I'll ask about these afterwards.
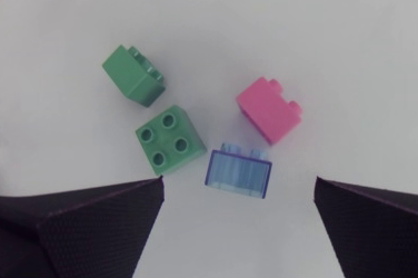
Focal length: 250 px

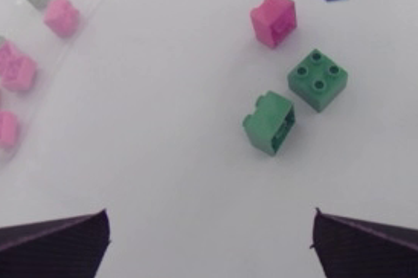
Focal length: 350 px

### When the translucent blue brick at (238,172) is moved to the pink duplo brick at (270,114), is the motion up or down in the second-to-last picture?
up

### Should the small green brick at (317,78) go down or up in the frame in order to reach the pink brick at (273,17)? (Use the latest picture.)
up

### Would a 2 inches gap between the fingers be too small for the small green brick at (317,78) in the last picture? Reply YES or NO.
NO.

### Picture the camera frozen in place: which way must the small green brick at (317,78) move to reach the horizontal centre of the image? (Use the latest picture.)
left

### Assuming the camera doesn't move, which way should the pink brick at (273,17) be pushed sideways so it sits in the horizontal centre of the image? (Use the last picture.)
left

